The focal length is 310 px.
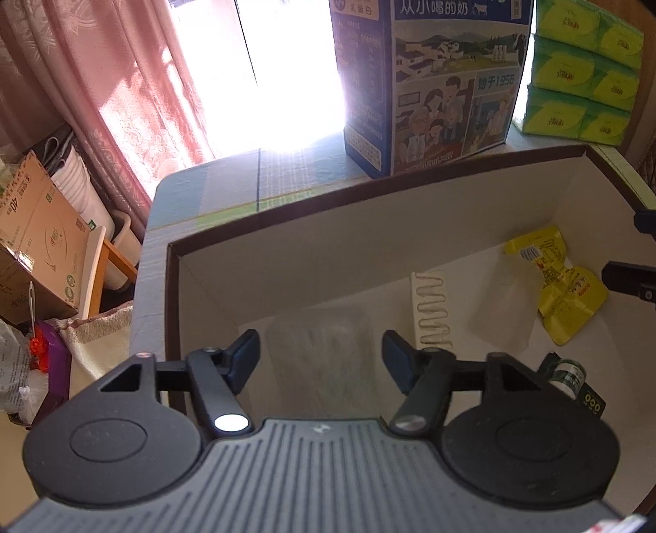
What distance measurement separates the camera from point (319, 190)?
343mm

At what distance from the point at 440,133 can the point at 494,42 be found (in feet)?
0.418

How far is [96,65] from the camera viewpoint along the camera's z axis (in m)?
0.731

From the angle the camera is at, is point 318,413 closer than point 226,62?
Yes

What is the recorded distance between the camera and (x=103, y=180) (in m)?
1.053

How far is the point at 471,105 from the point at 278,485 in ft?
1.197

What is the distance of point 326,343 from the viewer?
23.9 centimetres

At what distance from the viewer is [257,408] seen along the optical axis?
0.214m

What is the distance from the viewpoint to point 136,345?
0.255m

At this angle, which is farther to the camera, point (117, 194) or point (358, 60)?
point (117, 194)

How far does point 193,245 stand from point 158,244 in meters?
0.198

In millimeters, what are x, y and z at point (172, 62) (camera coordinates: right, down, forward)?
(-562, -745, 865)

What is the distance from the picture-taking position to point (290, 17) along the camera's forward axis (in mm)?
995

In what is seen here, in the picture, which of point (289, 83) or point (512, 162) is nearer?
point (512, 162)

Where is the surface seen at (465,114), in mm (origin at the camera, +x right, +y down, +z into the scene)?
(161, -166, 289)

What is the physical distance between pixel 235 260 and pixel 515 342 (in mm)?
231

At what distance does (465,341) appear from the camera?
0.736 feet
